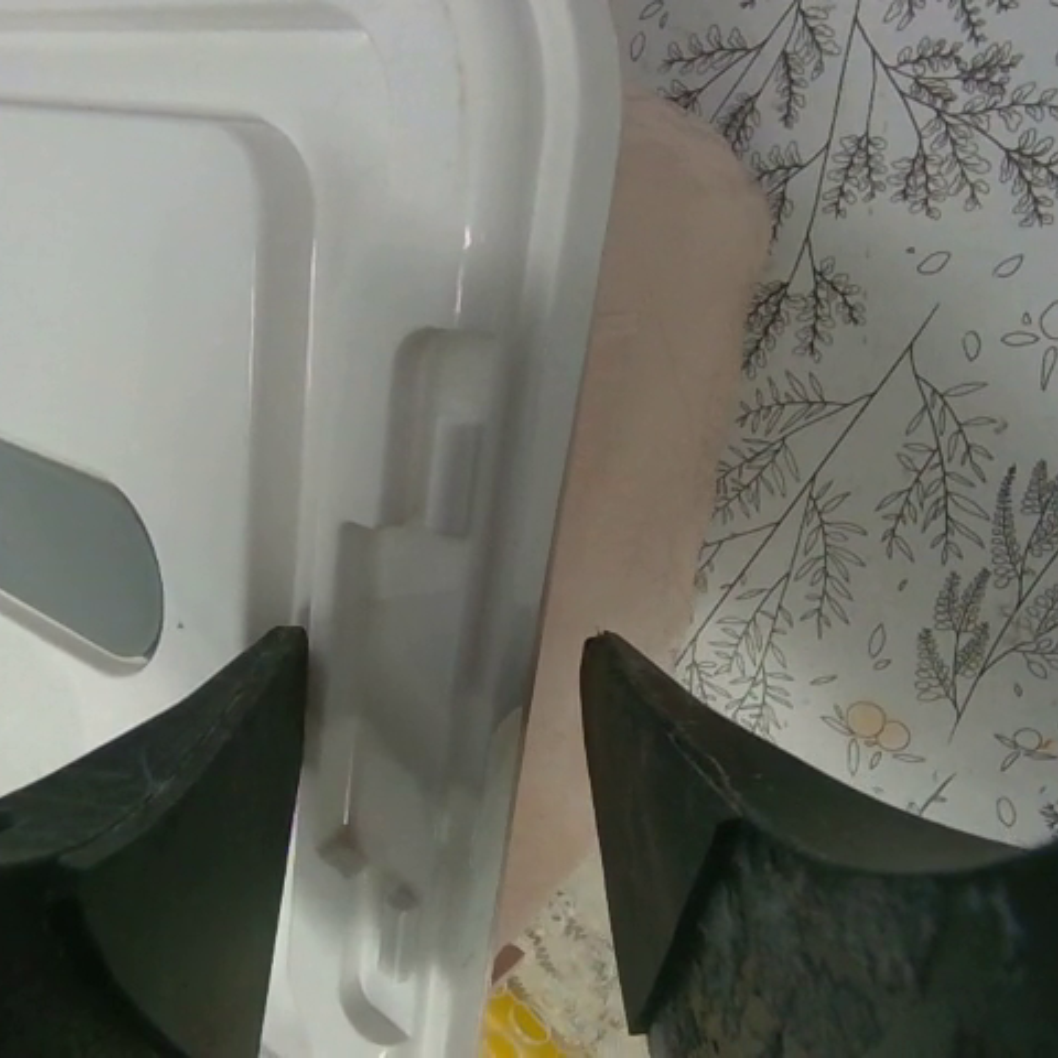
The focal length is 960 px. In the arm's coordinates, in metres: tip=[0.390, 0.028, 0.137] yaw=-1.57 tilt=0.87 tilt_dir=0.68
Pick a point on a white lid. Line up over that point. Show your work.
White lid: pixel (142, 252)
Going straight down, the gripper lands at: (447, 656)
Offset right in the picture ≈ -0.047 m
Offset up in the picture ≈ 0.062 m
Picture right, in the arm's axes = (cos(yaw), sin(yaw)) = (cos(-1.57), sin(-1.57)) = (0.001, -1.000)
Picture up, in the arm's axes = (-sin(yaw), cos(yaw)) = (1.000, 0.001)
Move = offset right × picture right + offset up × picture up = -0.047 × (0.001, -1.000) + 0.062 × (1.000, 0.001) = (0.062, 0.047) m
Goal = tip + move = (0.390, 0.028) + (0.062, 0.047) = (0.452, 0.075) m
Distance to move = √(0.062² + 0.047²) = 0.078 m
Lined up already (within 0.02 m)? 0.078 ≥ 0.02, so no
